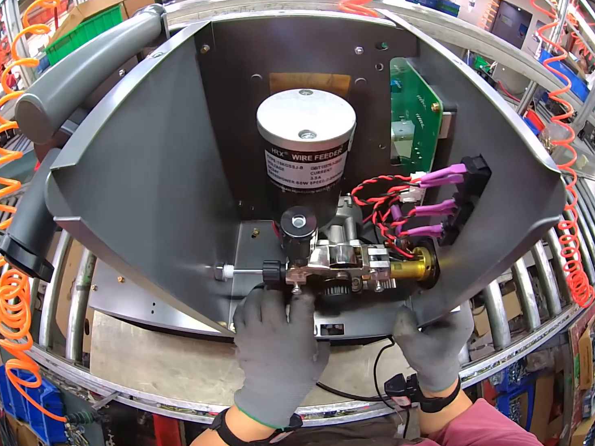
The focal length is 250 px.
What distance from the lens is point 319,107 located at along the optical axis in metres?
0.144

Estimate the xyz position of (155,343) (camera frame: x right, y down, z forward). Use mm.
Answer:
(-273, 232, 380)

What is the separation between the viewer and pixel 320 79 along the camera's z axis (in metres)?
0.158

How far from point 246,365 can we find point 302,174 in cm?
18.8

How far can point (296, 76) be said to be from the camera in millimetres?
157

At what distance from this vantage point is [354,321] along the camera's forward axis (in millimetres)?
256

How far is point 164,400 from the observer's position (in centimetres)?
32.2

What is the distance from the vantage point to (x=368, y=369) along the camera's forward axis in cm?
36.4

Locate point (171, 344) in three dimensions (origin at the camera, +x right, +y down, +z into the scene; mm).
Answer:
(-236, 229, 385)

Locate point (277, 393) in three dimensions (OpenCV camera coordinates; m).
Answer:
(-0.020, 0.161, 0.196)

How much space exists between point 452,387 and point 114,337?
1.947 feet

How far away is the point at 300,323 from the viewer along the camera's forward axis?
8.25 inches

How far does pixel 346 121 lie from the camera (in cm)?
13.6

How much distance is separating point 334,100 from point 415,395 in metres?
0.361

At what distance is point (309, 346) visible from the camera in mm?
210
